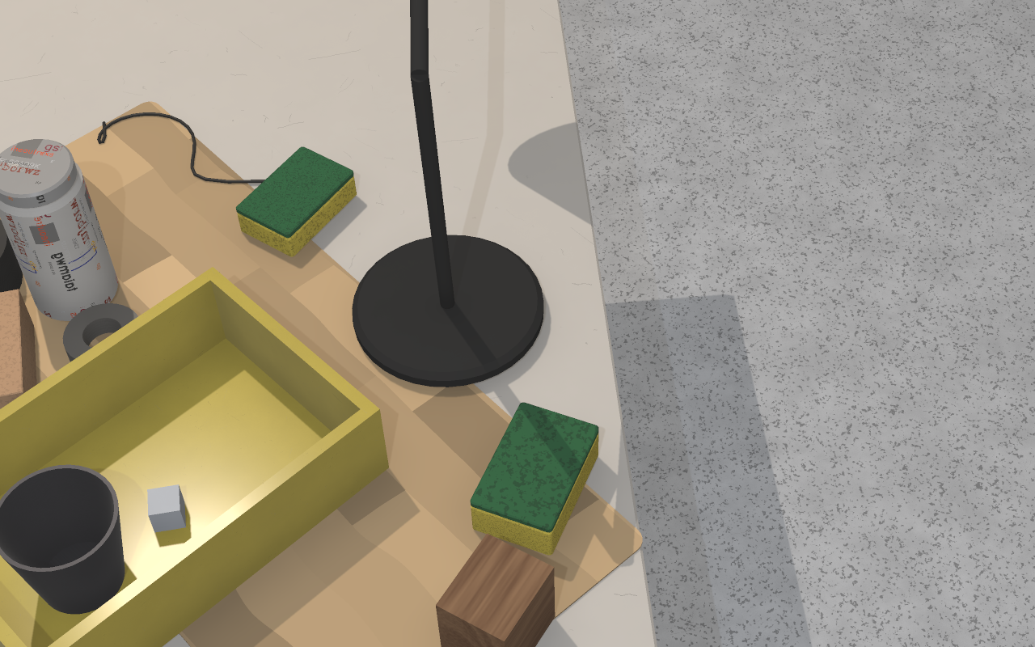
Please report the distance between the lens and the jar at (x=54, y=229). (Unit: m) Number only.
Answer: 1.21
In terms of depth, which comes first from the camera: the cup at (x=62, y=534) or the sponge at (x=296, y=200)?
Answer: cup
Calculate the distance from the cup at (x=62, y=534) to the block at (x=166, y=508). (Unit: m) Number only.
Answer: 0.08
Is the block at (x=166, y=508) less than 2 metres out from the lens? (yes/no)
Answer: Yes
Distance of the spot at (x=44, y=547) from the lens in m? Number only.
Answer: 1.13
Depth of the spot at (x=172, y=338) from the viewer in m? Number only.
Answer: 1.23
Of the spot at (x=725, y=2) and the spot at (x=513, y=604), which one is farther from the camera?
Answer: spot at (x=725, y=2)
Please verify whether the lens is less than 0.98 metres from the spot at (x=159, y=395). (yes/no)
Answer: No
